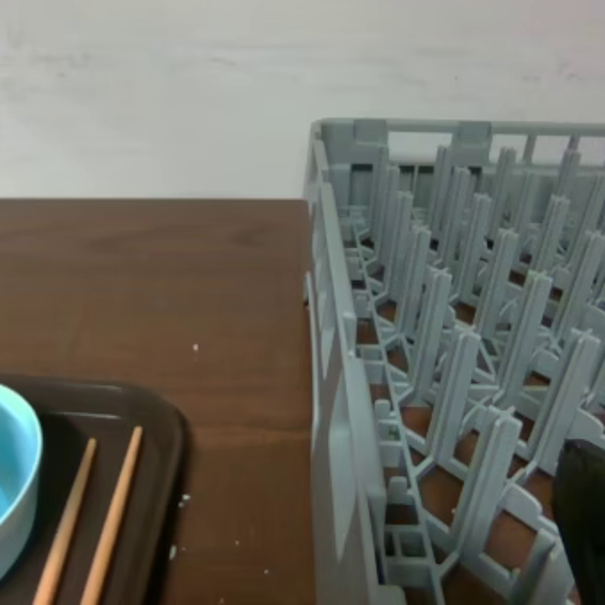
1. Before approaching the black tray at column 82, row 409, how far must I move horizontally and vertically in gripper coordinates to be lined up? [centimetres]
Left 10.5 centimetres and down 13.8 centimetres.
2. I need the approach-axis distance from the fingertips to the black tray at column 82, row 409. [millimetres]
205 millimetres.
